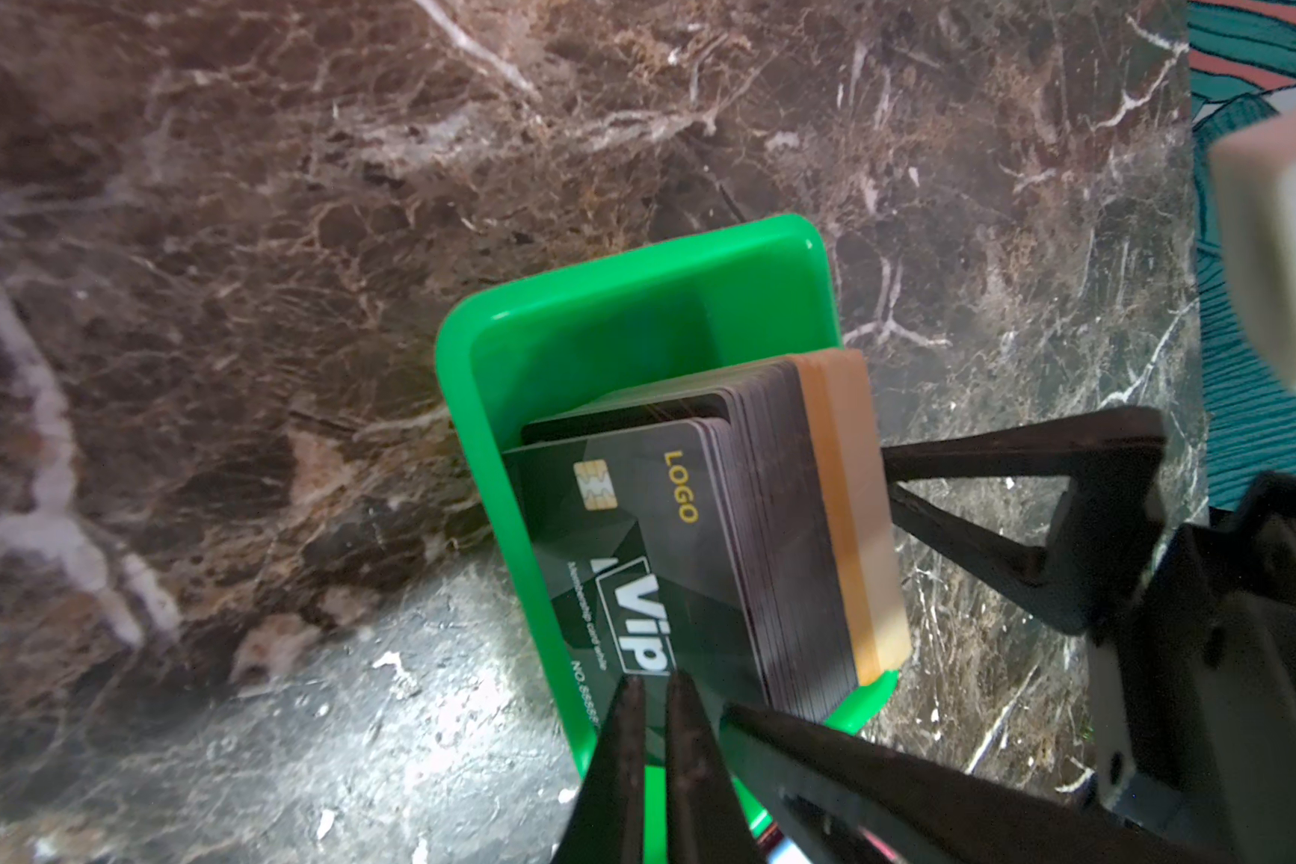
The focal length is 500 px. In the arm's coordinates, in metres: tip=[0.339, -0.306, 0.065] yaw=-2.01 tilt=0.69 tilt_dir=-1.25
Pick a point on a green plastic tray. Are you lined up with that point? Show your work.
Green plastic tray: at (504, 357)
Going straight down, the gripper lands at: (570, 628)
Offset right in the image ≈ -0.014 m
Offset up in the image ≈ 0.063 m
Image right, in the arm's axes = (cos(yaw), sin(yaw)) = (cos(-2.01), sin(-2.01)) = (-0.425, -0.905)
Image up, in the arm's axes = (-sin(yaw), cos(yaw)) = (0.905, -0.425)
Move = offset right * image right + offset up * image up = -0.014 * (-0.425, -0.905) + 0.063 * (0.905, -0.425) = (0.063, -0.014) m
Target = tip + move = (0.339, -0.306) + (0.063, -0.014) = (0.402, -0.320) m
Distance to move = sqrt(0.063^2 + (-0.014)^2) = 0.065 m
Lined up (within 0.02 m)? 0.065 >= 0.02, so no
